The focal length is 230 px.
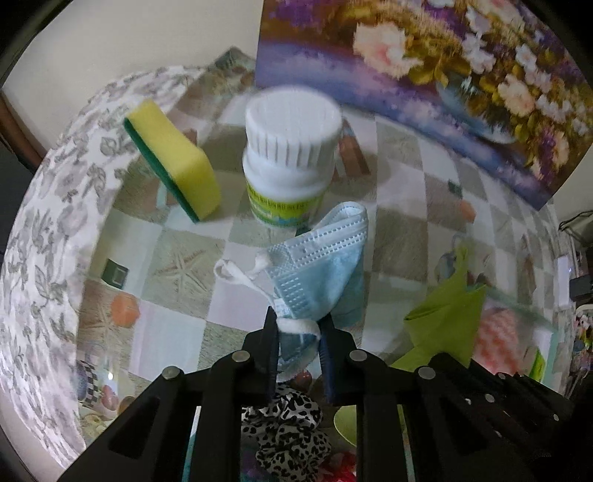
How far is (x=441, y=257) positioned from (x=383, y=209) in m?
0.08

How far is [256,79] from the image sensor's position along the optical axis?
23.8cm

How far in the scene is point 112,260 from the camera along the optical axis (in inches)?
6.08

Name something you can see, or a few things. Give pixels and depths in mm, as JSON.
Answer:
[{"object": "yellow sponge", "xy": [174, 159], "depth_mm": 117}, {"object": "blue face mask", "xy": [318, 267], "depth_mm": 100}, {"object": "counter", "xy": [407, 207], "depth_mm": 214}, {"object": "white bottle", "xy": [291, 156], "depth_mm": 103}]

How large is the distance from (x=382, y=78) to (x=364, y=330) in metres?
0.29

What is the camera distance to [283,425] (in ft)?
0.41

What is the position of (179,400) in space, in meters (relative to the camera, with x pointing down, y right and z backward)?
(0.048, -0.039, -0.057)

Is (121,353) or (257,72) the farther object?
(257,72)

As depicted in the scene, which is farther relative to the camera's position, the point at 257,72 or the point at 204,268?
the point at 257,72

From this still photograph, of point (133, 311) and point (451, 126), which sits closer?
point (133, 311)

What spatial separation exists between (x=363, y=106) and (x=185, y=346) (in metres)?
0.34

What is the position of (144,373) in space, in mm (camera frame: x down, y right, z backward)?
(101, -128, -142)

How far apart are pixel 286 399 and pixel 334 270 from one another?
103mm

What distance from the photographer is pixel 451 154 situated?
253mm

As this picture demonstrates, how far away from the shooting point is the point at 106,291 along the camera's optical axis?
14.8cm

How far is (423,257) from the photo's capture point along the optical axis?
20.0 centimetres

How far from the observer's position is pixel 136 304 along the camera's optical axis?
15.6 cm

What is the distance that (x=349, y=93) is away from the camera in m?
0.24
